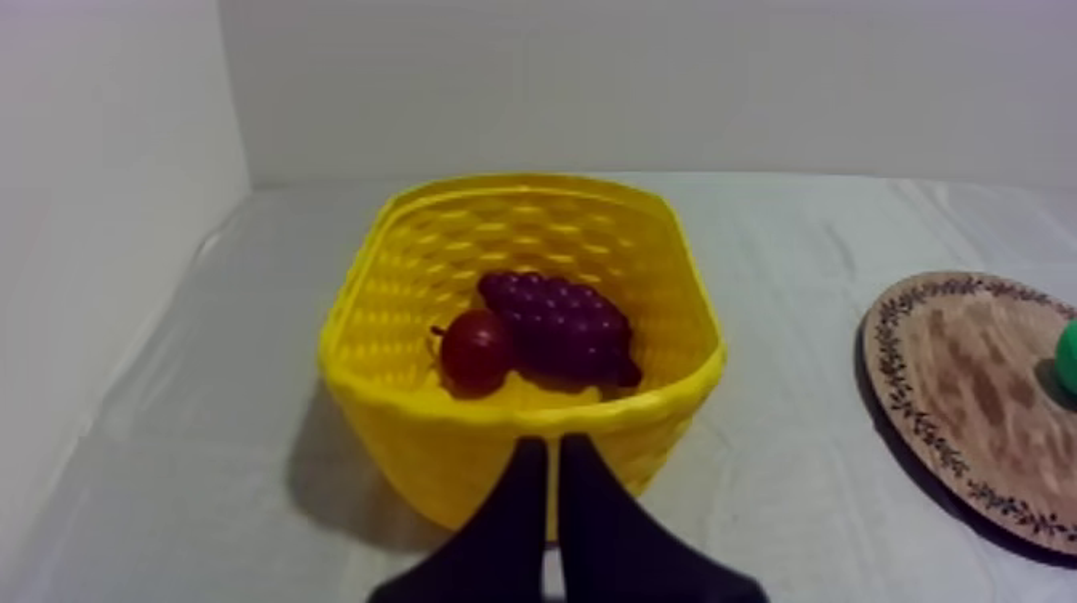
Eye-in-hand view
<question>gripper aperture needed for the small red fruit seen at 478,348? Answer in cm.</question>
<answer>5.0 cm</answer>
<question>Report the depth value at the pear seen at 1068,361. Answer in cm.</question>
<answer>34.9 cm</answer>
